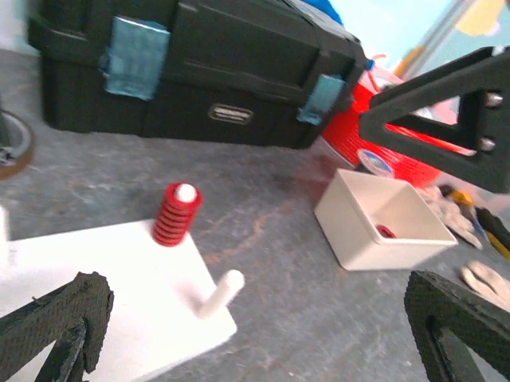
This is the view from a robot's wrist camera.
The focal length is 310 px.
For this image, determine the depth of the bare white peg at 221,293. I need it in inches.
roughly 8.3 inches
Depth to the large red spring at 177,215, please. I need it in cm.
roughly 25.2 centimetres
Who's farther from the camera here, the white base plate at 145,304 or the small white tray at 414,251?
the small white tray
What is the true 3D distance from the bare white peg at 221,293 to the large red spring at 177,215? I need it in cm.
roughly 7.6 centimetres
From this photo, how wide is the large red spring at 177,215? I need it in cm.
roughly 2.9 centimetres
